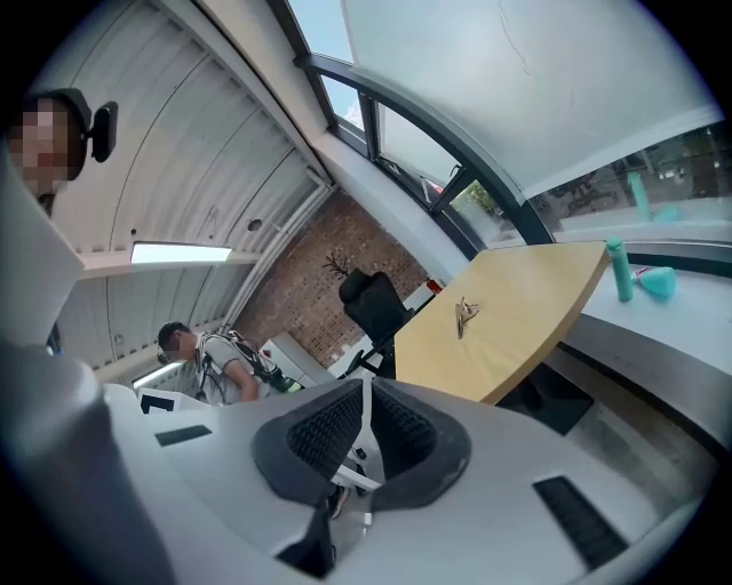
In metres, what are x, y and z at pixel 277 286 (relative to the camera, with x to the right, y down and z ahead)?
(-1.734, -0.112, 3.126)

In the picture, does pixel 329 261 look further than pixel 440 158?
Yes

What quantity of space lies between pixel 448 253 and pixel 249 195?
8.391 ft

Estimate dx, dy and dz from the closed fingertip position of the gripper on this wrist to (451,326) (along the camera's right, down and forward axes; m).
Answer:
(0.273, 0.055, 0.403)

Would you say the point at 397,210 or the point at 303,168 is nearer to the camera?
the point at 397,210

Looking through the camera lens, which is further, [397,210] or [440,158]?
[397,210]

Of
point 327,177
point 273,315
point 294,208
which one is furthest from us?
point 273,315

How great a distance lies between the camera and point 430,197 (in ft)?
5.027

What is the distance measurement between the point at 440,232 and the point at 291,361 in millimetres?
2899

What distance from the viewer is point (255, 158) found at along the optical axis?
1.483 meters

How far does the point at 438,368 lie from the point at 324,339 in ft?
10.012

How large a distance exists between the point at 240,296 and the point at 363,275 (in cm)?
272.4

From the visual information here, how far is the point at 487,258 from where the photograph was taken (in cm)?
61.8

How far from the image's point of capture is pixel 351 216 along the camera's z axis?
111.92 inches

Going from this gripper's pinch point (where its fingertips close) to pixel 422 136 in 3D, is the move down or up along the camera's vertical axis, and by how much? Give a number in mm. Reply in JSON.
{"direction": "up", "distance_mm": 1145}

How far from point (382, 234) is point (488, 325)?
2679mm

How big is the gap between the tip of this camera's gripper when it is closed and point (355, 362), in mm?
1270

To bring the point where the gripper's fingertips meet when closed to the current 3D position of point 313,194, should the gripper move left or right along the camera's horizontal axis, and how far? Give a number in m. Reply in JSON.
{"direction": "left", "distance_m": 0.812}

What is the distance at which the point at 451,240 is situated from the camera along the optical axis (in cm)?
162.4

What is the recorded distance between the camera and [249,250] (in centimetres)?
275.1

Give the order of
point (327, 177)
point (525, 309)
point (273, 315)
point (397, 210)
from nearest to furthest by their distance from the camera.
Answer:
point (525, 309) < point (397, 210) < point (327, 177) < point (273, 315)

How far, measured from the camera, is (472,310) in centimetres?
46.9

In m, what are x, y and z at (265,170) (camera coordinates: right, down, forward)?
(-1.288, -1.548, 1.752)

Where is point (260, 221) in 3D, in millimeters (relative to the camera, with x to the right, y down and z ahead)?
(-1347, -897, 1892)

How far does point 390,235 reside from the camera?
2825 millimetres

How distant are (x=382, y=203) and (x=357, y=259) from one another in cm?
133.2

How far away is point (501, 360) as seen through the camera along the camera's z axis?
0.270 metres
